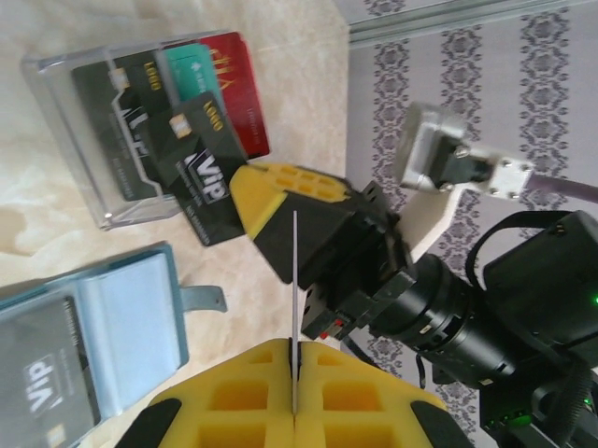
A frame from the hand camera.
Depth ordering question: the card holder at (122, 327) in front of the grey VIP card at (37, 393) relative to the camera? No
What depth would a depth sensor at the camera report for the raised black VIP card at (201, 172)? About 21.1 centimetres
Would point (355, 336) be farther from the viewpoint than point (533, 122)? Yes
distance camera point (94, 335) About 23.1 centimetres
